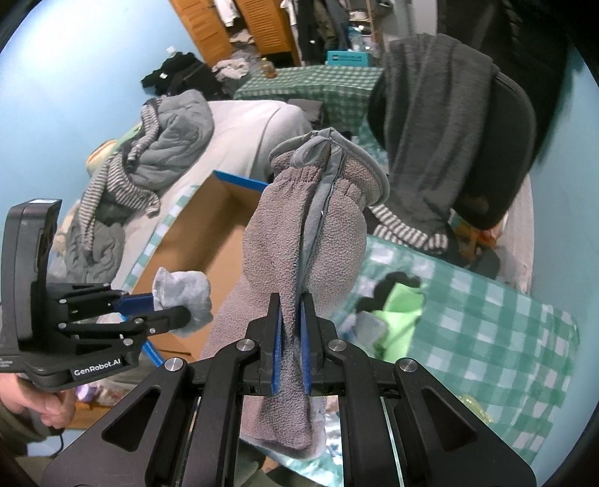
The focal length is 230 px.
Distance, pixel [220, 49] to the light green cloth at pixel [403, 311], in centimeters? about 282.0 centimeters
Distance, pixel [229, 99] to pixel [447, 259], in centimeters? about 205.3 centimeters
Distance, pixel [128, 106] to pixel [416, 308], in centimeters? about 233.7 centimeters
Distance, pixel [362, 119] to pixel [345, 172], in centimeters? about 146.8 centimeters
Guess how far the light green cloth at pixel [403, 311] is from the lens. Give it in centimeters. about 27.5 centimeters
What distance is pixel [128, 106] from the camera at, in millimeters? about 1400 millimeters
